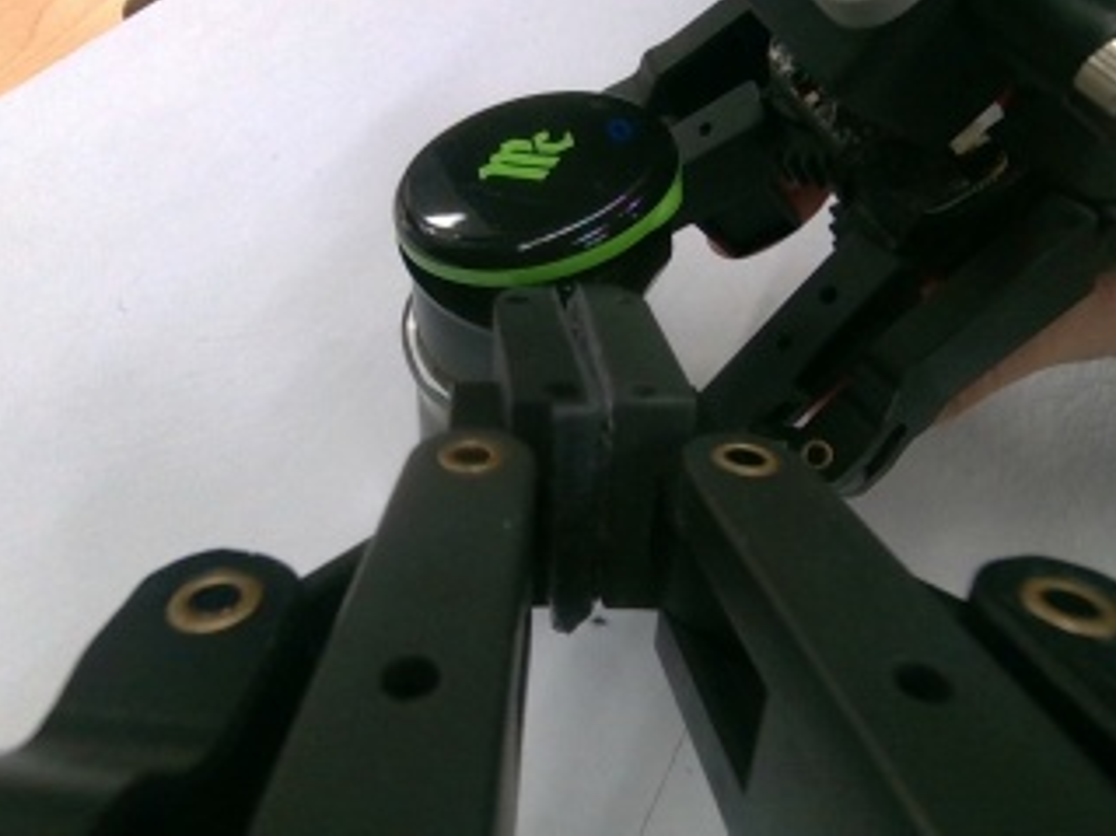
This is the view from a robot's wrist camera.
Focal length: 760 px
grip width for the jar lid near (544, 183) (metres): 0.04
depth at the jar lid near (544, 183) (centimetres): 11
